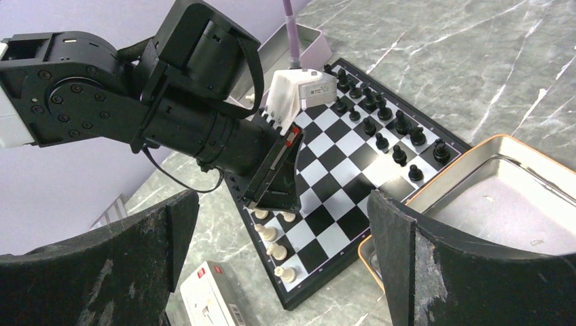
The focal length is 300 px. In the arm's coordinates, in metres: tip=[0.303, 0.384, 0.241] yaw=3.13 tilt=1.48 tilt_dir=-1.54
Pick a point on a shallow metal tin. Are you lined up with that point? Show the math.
Shallow metal tin: at (500, 195)
Going straight down, the gripper lands at: (384, 286)
Error right in the image ≈ 0.135 m
Error up in the image ≈ 0.075 m
Image right, in the arm's axes = (cos(yaw), sin(yaw)) = (cos(3.13), sin(3.13)) = (-1.000, 0.012)
Image up, in the arm's axes = (-sin(yaw), cos(yaw)) = (-0.012, -1.000)
Move = error right * image right + error up * image up = 0.135 * (-1.000, 0.012) + 0.075 * (-0.012, -1.000) = (-0.136, -0.073) m
New position = tip + move = (0.303, 0.384) + (-0.136, -0.073) = (0.167, 0.311) m
Distance to move = sqrt((-0.136)^2 + (-0.073)^2) = 0.154 m
Lined up (within 0.02 m)? 0.154 >= 0.02, so no
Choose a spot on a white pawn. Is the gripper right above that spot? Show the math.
White pawn: at (284, 273)
Going straight down, the gripper lands at: (384, 286)
Error right in the image ≈ -0.104 m
Error up in the image ≈ 0.018 m
Image right, in the arm's axes = (cos(yaw), sin(yaw)) = (cos(3.13), sin(3.13)) = (-1.000, 0.012)
Image up, in the arm's axes = (-sin(yaw), cos(yaw)) = (-0.012, -1.000)
Move = error right * image right + error up * image up = -0.104 * (-1.000, 0.012) + 0.018 * (-0.012, -1.000) = (0.104, -0.019) m
New position = tip + move = (0.303, 0.384) + (0.104, -0.019) = (0.407, 0.365) m
Distance to move = sqrt(0.104^2 + (-0.019)^2) = 0.106 m
Lined up (within 0.02 m)? 0.106 >= 0.02, so no
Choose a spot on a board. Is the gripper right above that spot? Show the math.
Board: at (344, 168)
Going straight down, the gripper lands at: (384, 286)
Error right in the image ≈ -0.023 m
Error up in the image ≈ 0.146 m
Image right, in the arm's axes = (cos(yaw), sin(yaw)) = (cos(3.13), sin(3.13)) = (-1.000, 0.012)
Image up, in the arm's axes = (-sin(yaw), cos(yaw)) = (-0.012, -1.000)
Move = error right * image right + error up * image up = -0.023 * (-1.000, 0.012) + 0.146 * (-0.012, -1.000) = (0.021, -0.146) m
New position = tip + move = (0.303, 0.384) + (0.021, -0.146) = (0.324, 0.238) m
Distance to move = sqrt(0.021^2 + (-0.146)^2) = 0.148 m
Lined up (within 0.02 m)? 0.148 >= 0.02, so no
